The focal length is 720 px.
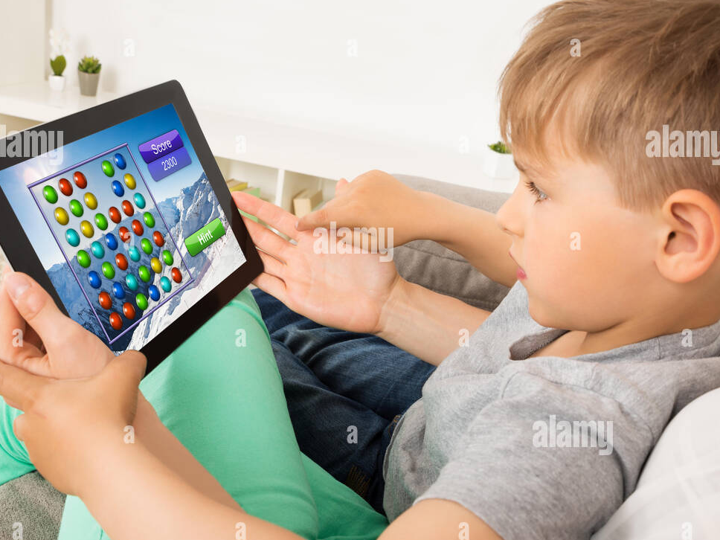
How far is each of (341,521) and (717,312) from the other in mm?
397

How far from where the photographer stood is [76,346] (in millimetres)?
576

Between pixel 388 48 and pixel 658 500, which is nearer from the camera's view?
pixel 658 500

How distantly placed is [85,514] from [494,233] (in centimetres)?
68

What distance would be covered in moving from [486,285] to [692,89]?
2.18ft

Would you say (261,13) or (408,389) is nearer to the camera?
(408,389)

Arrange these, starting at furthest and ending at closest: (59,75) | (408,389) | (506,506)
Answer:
1. (59,75)
2. (408,389)
3. (506,506)

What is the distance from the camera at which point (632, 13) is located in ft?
1.95

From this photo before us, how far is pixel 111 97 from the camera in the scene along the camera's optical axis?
2488mm

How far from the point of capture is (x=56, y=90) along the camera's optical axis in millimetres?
2494

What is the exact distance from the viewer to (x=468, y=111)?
2297 mm

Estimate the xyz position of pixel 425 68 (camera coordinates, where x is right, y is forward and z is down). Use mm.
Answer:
(208, 2299, -637)

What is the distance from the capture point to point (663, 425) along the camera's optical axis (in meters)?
0.54

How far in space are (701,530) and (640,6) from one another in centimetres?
41

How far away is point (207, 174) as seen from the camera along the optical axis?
87 centimetres

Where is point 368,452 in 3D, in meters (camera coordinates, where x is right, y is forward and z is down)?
(0.01, 0.84, 0.21)

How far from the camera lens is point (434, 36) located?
88.9 inches

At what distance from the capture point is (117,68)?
2608 mm

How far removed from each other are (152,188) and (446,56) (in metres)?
1.68

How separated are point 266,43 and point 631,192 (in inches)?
80.5

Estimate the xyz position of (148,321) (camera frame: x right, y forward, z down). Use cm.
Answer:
(-21, 73, 5)

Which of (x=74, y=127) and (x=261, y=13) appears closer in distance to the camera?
(x=74, y=127)

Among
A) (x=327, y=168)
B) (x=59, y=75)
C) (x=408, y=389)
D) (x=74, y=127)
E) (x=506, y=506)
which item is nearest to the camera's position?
(x=506, y=506)
